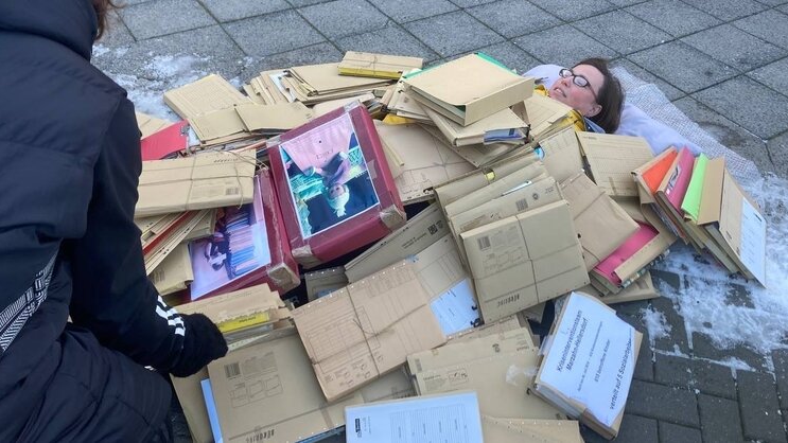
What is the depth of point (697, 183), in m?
2.908
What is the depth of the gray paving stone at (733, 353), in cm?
264.5
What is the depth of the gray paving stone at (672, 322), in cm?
272.5
